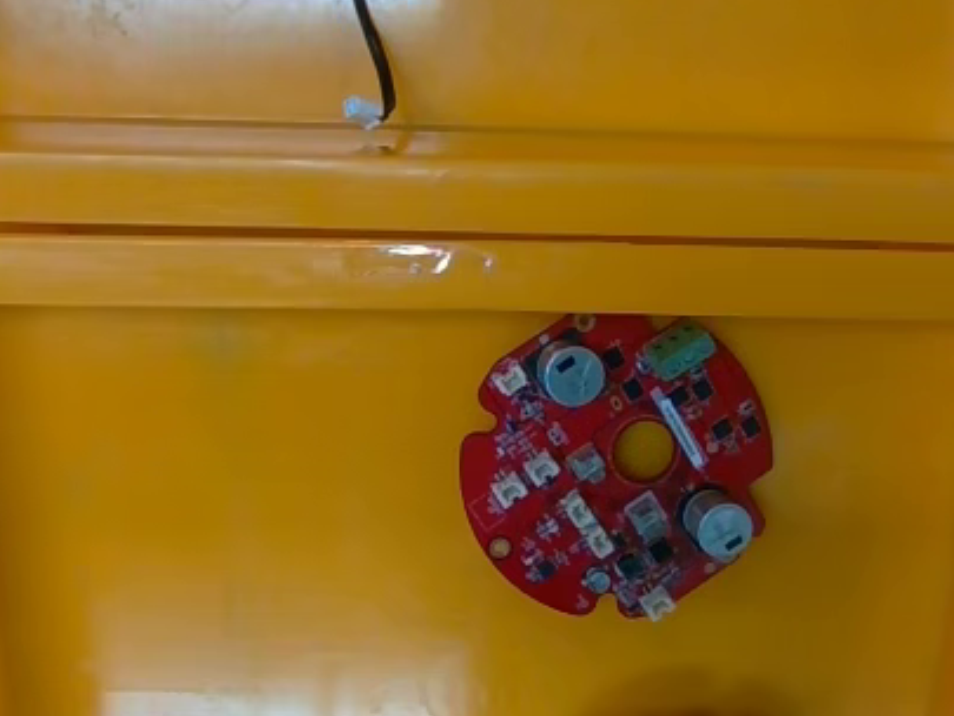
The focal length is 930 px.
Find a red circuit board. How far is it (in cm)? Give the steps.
Location: (517, 491)
Endpoints: (462, 457), (761, 474)
Apparent size = sqrt((761 - 462)^2 + (474 - 457)^2) = 299 px
Real size ≈ 8.8 cm
Distance = focal length * real size / apparent size = 930 * 8.8 / 299 = 27.4 cm
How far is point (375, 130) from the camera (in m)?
0.246
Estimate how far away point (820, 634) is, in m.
0.295
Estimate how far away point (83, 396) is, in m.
0.265
